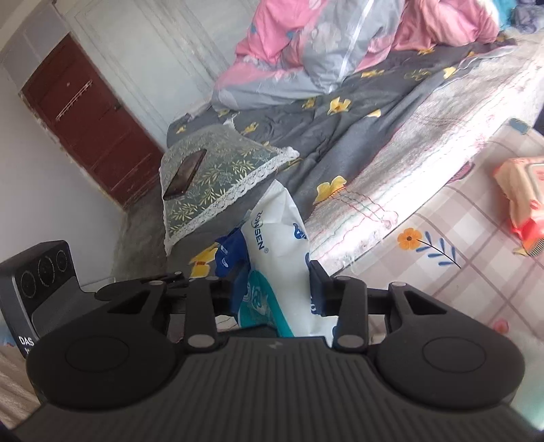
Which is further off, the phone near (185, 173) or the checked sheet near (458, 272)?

Probably the phone.

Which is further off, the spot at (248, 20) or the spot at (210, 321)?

Probably the spot at (248, 20).

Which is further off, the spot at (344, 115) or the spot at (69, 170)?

Probably the spot at (69, 170).

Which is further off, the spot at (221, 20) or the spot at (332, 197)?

Probably the spot at (221, 20).

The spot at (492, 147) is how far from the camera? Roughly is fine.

The spot at (492, 147) sits about 32 cm away.

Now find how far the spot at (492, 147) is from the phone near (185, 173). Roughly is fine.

68 cm

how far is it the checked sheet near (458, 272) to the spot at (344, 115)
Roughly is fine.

42 cm

